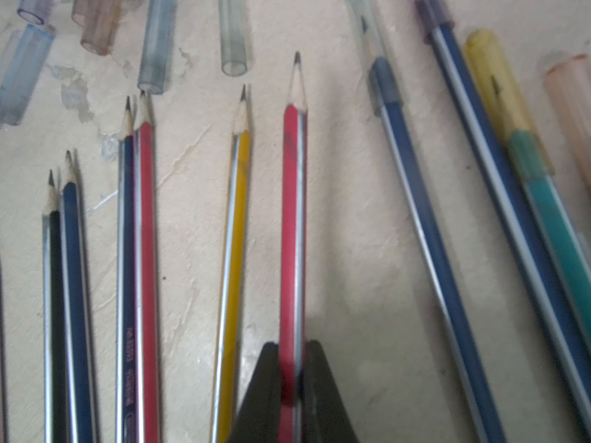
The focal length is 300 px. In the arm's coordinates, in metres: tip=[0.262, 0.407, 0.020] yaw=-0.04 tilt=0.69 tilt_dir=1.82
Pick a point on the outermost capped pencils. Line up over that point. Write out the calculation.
Outermost capped pencils: pixel (585, 295)
Going straight down, the gripper lands at: (296, 359)
Offset right in the picture ≈ 0.081 m
Offset up in the picture ≈ 0.023 m
Picture right, in the arm's axes = (cos(yaw), sin(yaw)) = (cos(-0.04), sin(-0.04)) = (0.999, -0.040)
Picture up, in the arm's axes = (-sin(yaw), cos(yaw)) = (0.040, 0.999)
Move = offset right · picture right + offset up · picture up = 0.081 · (0.999, -0.040) + 0.023 · (0.040, 0.999) = (0.082, 0.020) m
Goal = tip + move = (0.262, 0.407) + (0.082, 0.020) = (0.344, 0.427) m
Length of the move = √(0.082² + 0.020²) = 0.084 m
Already lined up (within 0.02 m)? 0.084 ≥ 0.02, so no
